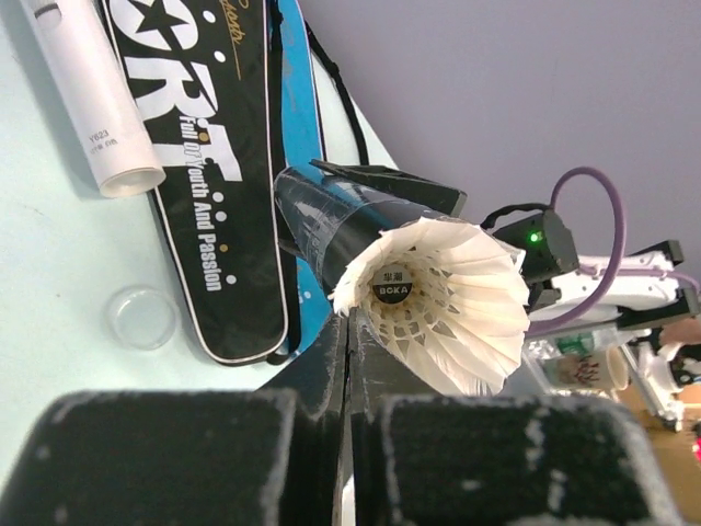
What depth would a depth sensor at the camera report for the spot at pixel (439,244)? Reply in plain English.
The distance between the lens and the spot at pixel (439,244) is 6.6 in.

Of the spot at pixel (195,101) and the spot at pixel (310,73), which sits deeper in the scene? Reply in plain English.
Of the spot at pixel (195,101) and the spot at pixel (310,73), the more remote from the camera is the spot at pixel (310,73).

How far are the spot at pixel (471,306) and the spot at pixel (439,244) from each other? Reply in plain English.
From the spot at pixel (471,306) to the spot at pixel (439,244) it is 1.1 in.

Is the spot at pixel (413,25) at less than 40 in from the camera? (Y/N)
Y.

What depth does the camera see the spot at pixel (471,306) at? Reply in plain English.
The spot at pixel (471,306) has a depth from the camera of 6.8 in.

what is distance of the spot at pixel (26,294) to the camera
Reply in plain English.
Relative to the camera, the spot at pixel (26,294) sits at a depth of 15.2 in.

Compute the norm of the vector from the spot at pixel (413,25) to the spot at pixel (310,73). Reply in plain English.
The Euclidean distance from the spot at pixel (413,25) to the spot at pixel (310,73) measures 7.9 in.

